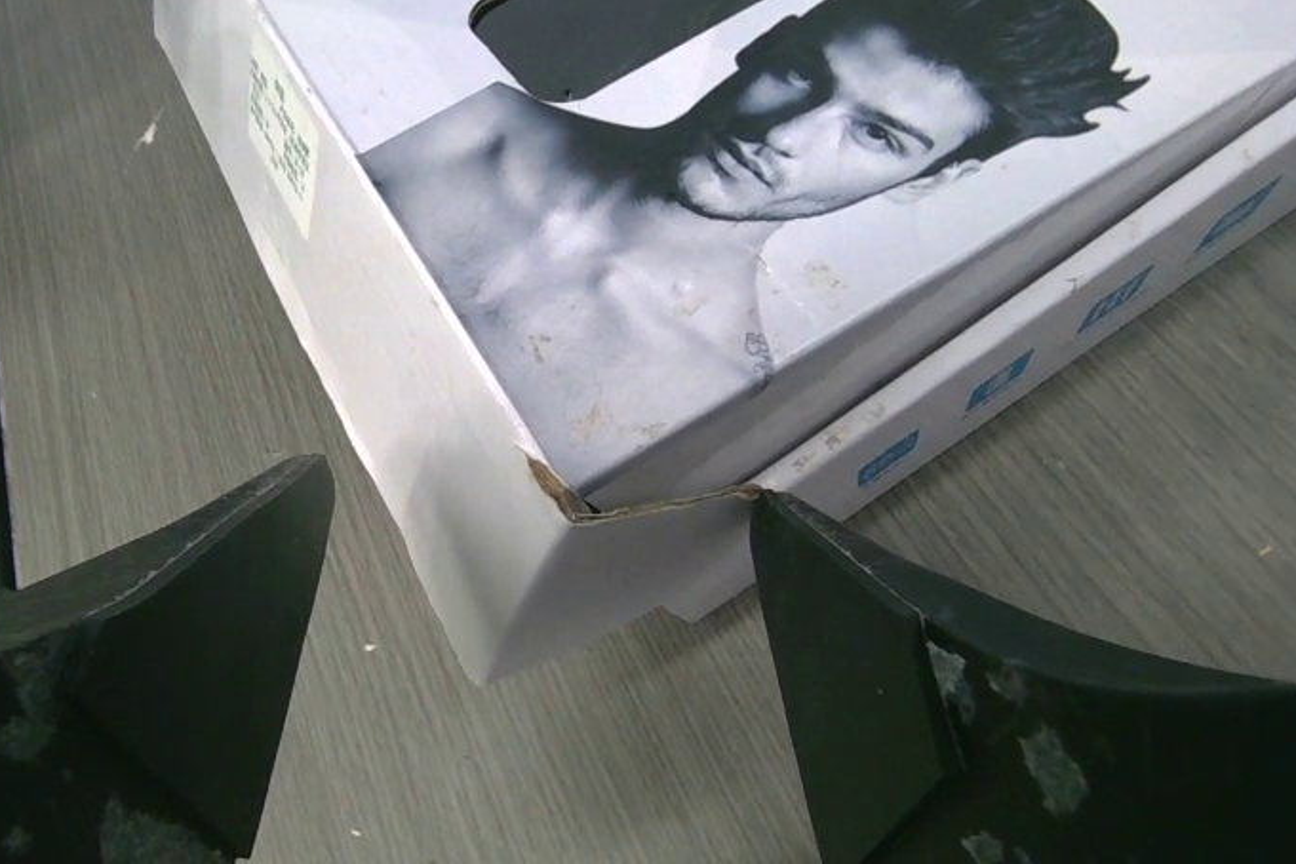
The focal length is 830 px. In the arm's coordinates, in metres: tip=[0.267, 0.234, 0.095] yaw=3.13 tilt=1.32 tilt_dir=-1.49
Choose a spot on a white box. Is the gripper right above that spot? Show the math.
White box: pixel (682, 282)
Where the gripper would land: (526, 503)
Error right in the picture ≈ 0.034 m
Error up in the picture ≈ 0.028 m
Picture right, in the arm's axes = (cos(yaw), sin(yaw)) = (cos(3.13), sin(3.13)) = (-1.000, 0.012)
Picture up, in the arm's axes = (-sin(yaw), cos(yaw)) = (-0.012, -1.000)
Move = error right · picture right + error up · picture up = 0.034 · (-1.000, 0.012) + 0.028 · (-0.012, -1.000) = (-0.034, -0.028) m
Target = tip + move = (0.267, 0.234) + (-0.034, -0.028) = (0.233, 0.206) m
Distance to move = √((-0.034)² + (-0.028)²) = 0.044 m
Lined up (within 0.02 m)? 0.044 ≥ 0.02, so no
